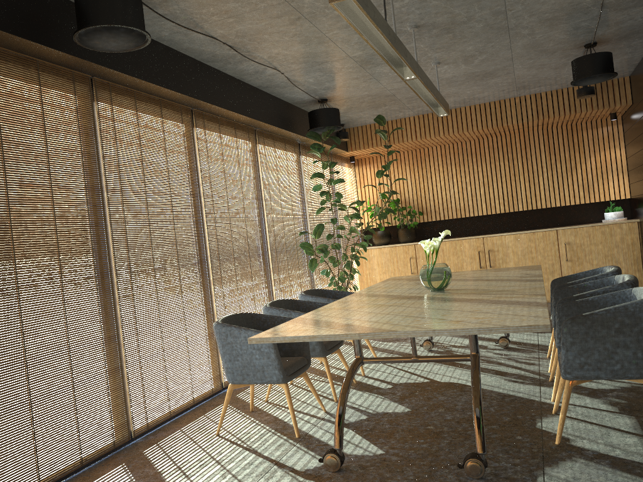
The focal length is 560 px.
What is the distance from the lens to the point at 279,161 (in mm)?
7944

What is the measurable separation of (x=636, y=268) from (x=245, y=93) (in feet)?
22.6

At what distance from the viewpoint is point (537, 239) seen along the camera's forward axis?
9.62 m

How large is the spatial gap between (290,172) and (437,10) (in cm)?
369

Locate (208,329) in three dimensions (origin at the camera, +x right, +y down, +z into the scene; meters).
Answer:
(-1.19, 0.93, 5.86)

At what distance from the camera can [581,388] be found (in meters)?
4.74

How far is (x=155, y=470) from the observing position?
157 inches

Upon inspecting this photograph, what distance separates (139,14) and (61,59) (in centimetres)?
79

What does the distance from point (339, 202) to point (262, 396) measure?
3.50m

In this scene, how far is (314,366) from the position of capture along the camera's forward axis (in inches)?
265

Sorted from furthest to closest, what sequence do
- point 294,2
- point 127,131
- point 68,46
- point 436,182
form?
point 436,182
point 127,131
point 294,2
point 68,46

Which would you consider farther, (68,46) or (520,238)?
(520,238)

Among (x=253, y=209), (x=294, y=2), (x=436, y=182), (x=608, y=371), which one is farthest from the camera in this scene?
(x=436, y=182)

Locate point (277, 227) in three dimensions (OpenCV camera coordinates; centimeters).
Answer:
(-60, -19, 768)

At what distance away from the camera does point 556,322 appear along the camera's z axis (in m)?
4.45

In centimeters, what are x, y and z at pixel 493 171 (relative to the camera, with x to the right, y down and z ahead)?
(321, -131, 1041)

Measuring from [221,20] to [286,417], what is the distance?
350 centimetres

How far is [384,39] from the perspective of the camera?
398cm

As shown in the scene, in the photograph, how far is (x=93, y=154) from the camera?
4.55m

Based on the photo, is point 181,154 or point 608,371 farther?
point 181,154

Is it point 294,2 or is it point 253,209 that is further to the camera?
point 253,209

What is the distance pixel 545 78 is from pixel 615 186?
110 inches

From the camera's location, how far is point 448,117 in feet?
31.4
